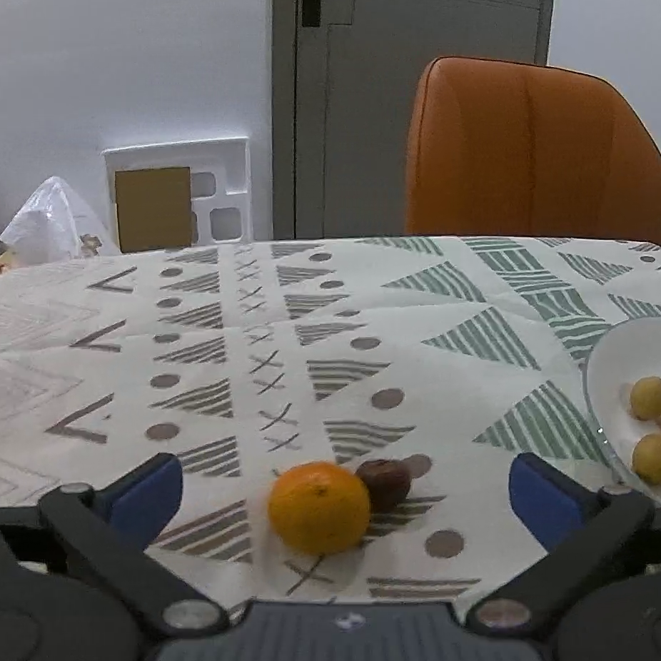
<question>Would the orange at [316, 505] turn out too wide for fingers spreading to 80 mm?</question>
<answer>no</answer>
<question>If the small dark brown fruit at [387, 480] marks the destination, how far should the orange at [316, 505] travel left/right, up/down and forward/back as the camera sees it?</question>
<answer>right: 31 mm, up: 3 mm, forward: 28 mm</answer>
